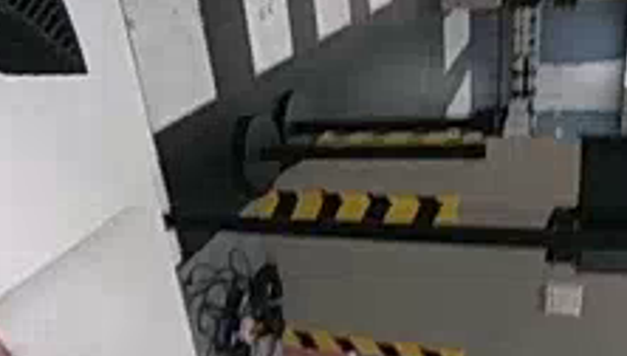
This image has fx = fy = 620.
Find the difference in distance from the camera, the spot at pixel x=391, y=35 versus the spot at pixel x=362, y=7.
Options: 2 ft | 1 ft
=> 2 ft
What's the depth to the spot at pixel x=478, y=323?
Options: 8 ft | 11 ft
=> 8 ft
What's the camera depth reading for the spot at pixel x=300, y=252?
Options: 8 ft | 15 ft
=> 8 ft
Tell me the distance from the camera to the spot at pixel x=297, y=252.
Options: 8 ft | 17 ft | 4 ft
=> 8 ft
Judge whether the spot at pixel x=554, y=111 lies more than 100 ft away from the camera.
Options: Yes | No
=> No
